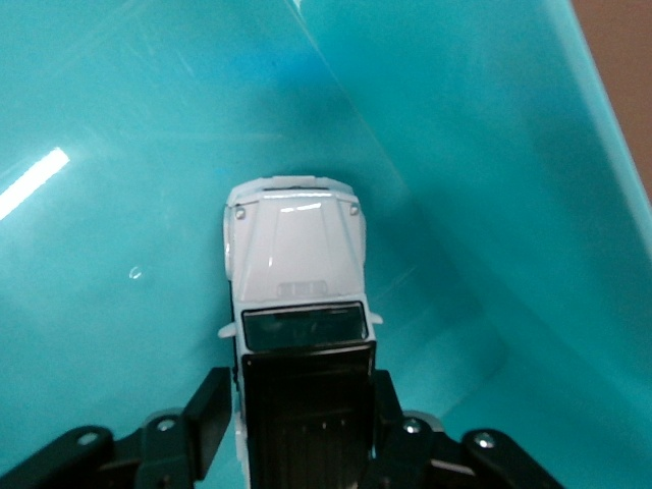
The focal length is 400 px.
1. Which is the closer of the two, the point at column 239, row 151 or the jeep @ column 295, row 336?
The jeep @ column 295, row 336
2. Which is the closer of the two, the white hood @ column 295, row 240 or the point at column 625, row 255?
The point at column 625, row 255
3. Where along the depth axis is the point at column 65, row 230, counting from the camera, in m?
Around 0.147 meters
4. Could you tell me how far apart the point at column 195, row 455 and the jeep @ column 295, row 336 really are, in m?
Around 0.047 meters
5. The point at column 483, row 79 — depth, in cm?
Around 9.5 centimeters
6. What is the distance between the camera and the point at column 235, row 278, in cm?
Around 13.1 centimeters
